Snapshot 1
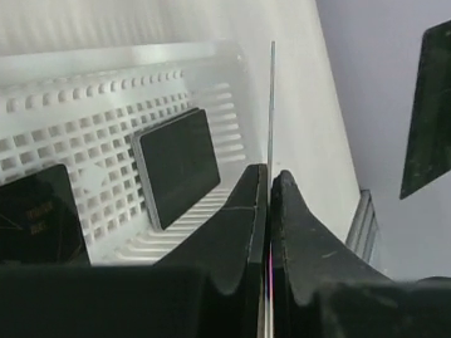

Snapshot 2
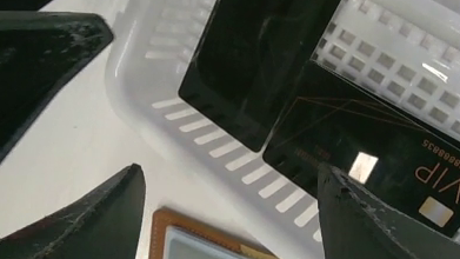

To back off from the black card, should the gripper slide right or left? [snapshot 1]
right
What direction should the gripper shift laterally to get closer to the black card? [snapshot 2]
right
